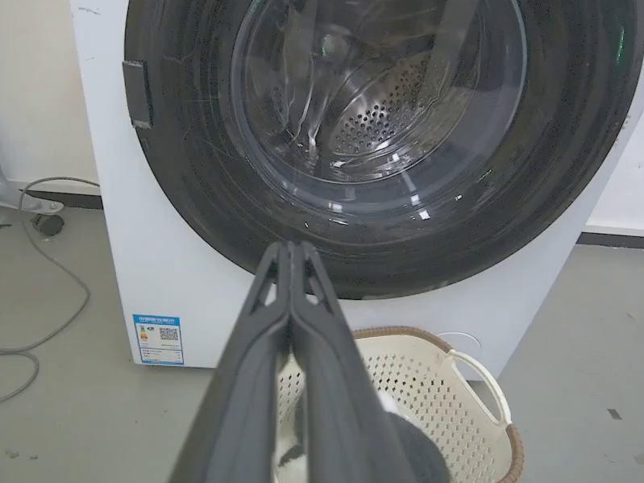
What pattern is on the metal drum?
The metal drum has a pattern of small round holes.

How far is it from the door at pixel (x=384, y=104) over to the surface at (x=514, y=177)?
6.6 inches

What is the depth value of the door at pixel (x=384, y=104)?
18.4 inches

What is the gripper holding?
Nothing.

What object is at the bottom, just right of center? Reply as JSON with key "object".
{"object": "laundry basket"}

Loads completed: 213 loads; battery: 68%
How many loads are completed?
213 loads

